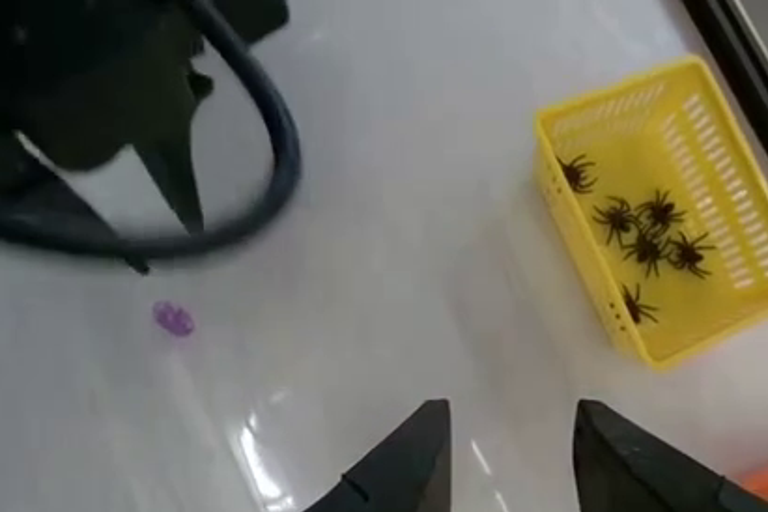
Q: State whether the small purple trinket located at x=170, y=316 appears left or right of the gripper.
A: Left.
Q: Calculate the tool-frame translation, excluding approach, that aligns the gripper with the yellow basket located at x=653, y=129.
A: Right by 4.2 inches, then up by 1.7 inches.
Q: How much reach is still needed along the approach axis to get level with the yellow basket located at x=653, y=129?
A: 12.4 inches.
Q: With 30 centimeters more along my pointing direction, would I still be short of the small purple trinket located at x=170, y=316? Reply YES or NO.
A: NO.
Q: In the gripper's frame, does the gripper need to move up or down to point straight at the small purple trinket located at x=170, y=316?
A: Down.
